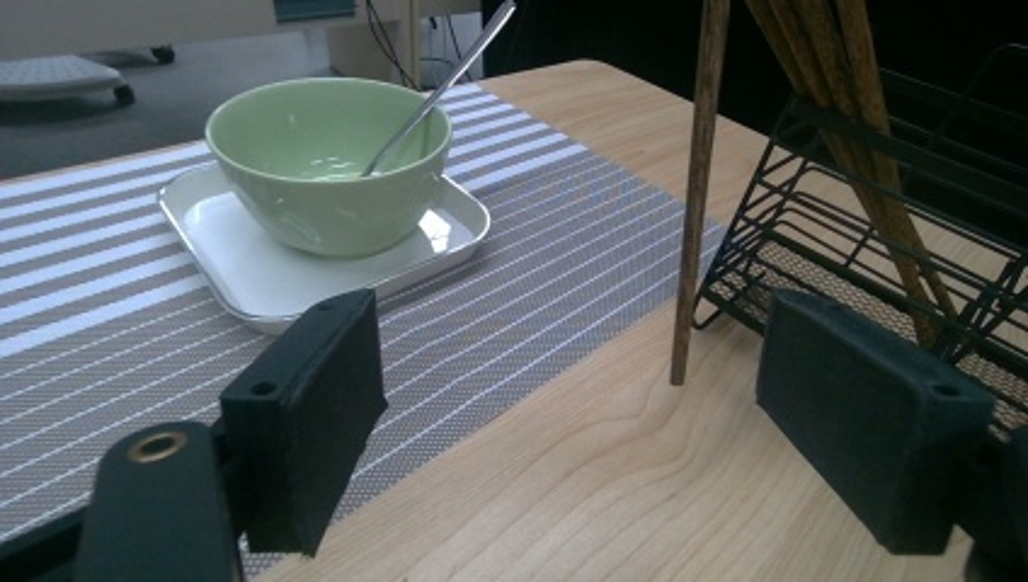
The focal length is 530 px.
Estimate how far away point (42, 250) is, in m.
0.274
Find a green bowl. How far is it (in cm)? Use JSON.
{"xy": [297, 134], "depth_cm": 30.9}
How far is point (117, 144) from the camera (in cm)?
141.0
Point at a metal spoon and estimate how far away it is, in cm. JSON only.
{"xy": [406, 129], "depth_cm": 30.4}
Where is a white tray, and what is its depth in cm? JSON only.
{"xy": [270, 280], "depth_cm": 27.5}
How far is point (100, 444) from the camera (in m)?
0.201
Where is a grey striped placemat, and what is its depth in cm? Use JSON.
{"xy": [127, 347], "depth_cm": 23.6}
